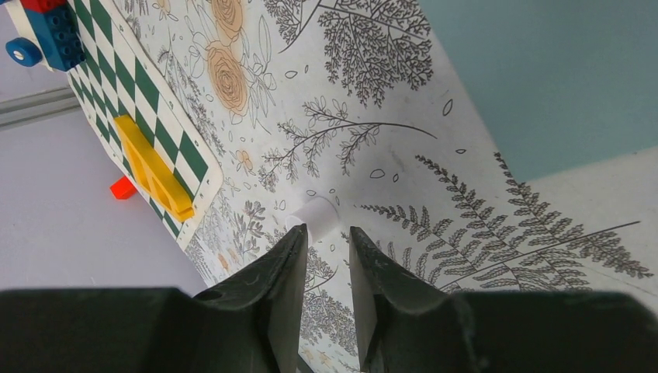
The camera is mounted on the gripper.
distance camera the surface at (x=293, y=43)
From the viewpoint of this photo, the surface at (x=293, y=43) is 0.140 meters away.
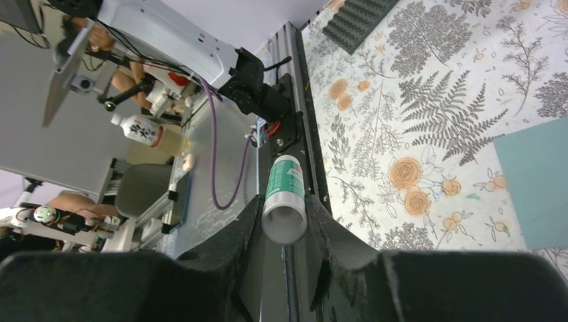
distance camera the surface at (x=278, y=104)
From the viewpoint of this photo, the surface at (x=278, y=104) is 0.559 meters away.
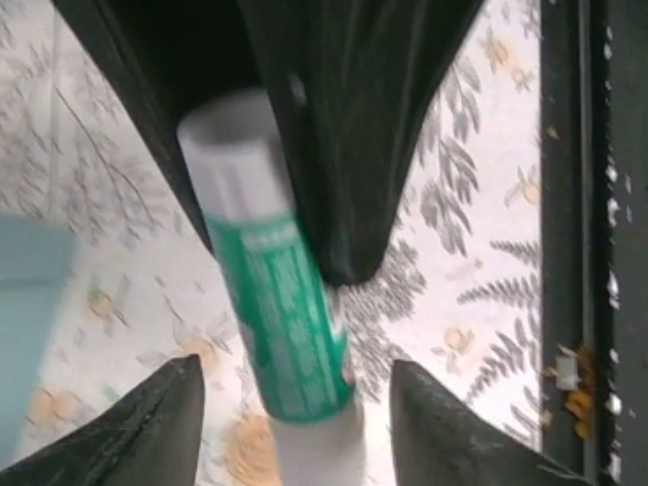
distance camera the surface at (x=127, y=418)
From the viewpoint of this photo, the surface at (x=127, y=418) is 0.107 meters away.
